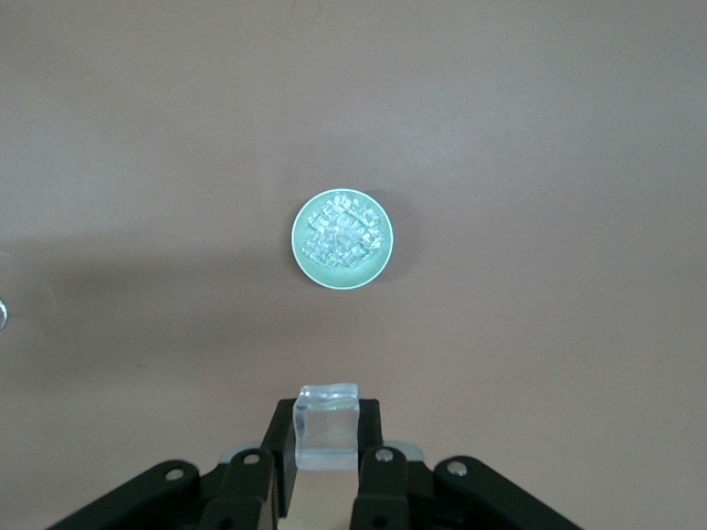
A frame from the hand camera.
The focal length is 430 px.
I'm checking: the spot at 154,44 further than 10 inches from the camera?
Yes
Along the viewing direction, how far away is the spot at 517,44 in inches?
It's about 22.4 inches away.
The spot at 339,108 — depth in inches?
23.1 inches.
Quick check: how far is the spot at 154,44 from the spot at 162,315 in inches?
Looks like 15.0 inches.
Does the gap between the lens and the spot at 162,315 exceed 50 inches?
No
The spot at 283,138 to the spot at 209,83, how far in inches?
It's about 4.9 inches.
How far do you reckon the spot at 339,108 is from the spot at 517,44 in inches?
I'd say 10.0 inches.
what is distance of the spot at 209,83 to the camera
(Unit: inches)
That's 22.9 inches.
